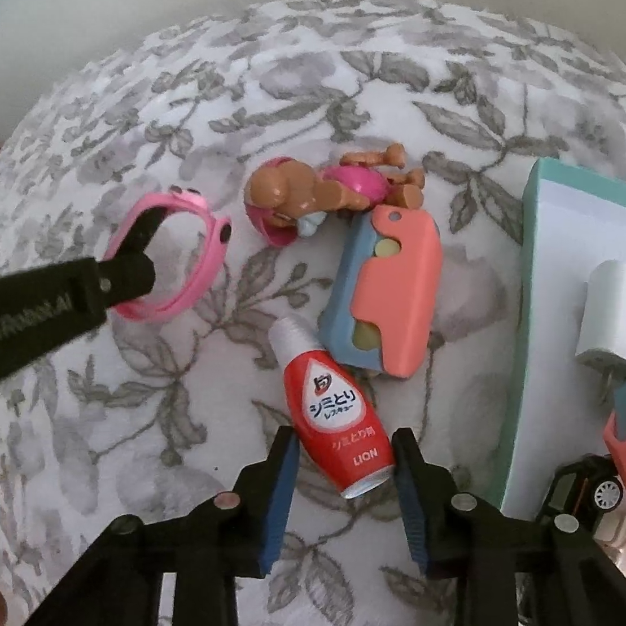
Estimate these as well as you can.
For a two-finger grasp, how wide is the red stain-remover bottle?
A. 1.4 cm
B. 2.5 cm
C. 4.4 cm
B.
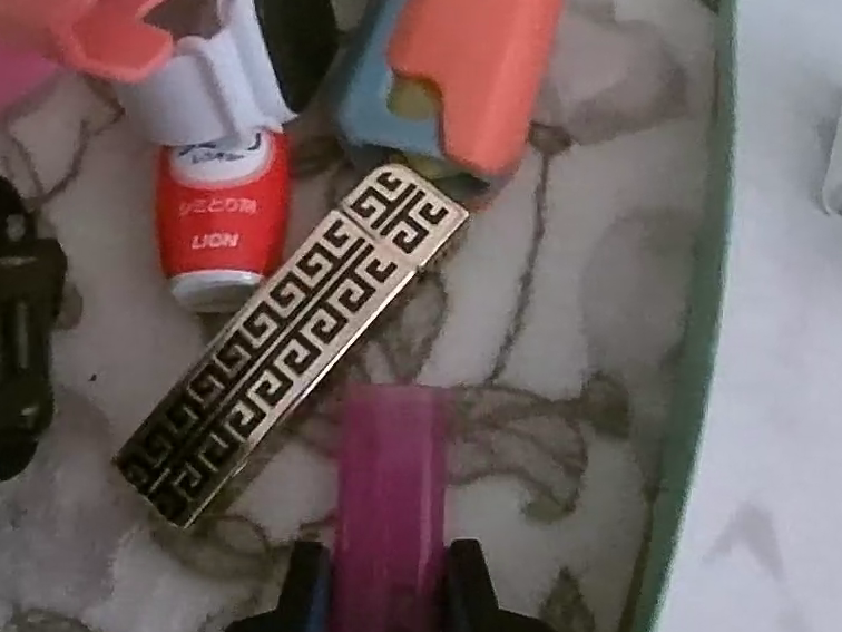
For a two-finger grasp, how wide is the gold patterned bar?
2.0 cm
